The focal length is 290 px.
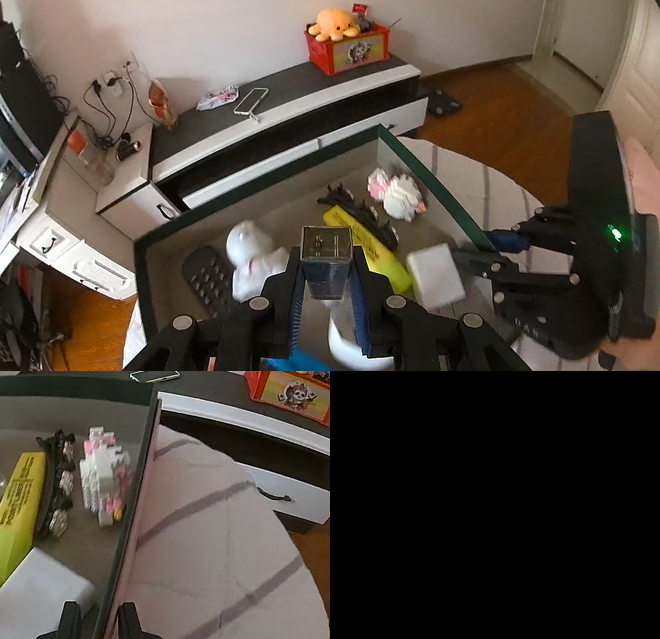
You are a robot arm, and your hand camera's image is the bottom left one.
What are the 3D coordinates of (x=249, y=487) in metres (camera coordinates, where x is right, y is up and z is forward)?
(0.064, 0.014, 0.213)

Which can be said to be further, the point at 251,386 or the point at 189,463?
the point at 251,386

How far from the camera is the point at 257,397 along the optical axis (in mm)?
913

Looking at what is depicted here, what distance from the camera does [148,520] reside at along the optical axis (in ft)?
0.584

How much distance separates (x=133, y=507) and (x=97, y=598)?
55mm

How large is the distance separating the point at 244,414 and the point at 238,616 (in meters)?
0.808

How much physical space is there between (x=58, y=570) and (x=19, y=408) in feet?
0.468

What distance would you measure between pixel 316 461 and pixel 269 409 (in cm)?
23.3

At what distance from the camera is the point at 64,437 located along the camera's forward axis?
0.653 ft

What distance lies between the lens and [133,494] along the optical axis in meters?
0.124

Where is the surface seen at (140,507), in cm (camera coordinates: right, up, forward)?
(-1.1, -0.1, 12.9)

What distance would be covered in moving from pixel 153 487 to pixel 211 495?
4.0 cm

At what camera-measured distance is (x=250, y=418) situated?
0.847m

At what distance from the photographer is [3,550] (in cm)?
13.4

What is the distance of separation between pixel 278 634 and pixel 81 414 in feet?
0.636

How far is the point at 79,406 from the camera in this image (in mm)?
195

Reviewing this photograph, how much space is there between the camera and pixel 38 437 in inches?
7.93

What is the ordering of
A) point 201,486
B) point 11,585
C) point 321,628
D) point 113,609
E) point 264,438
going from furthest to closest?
point 264,438 → point 201,486 → point 321,628 → point 11,585 → point 113,609

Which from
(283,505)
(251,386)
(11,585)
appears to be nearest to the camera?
(11,585)

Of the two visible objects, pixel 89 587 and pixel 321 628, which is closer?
pixel 89 587

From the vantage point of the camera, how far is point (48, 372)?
89.9cm

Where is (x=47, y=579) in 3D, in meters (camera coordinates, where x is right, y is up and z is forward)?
(-0.054, -0.034, 0.123)

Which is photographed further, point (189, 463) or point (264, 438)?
point (264, 438)
